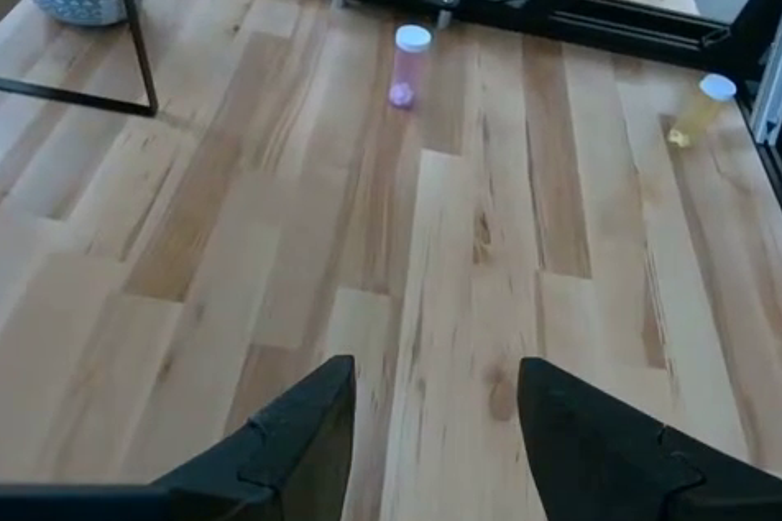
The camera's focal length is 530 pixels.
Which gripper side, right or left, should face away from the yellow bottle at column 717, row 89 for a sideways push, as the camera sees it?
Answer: left
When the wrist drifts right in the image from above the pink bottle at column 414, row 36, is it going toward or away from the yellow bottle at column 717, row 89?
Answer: toward
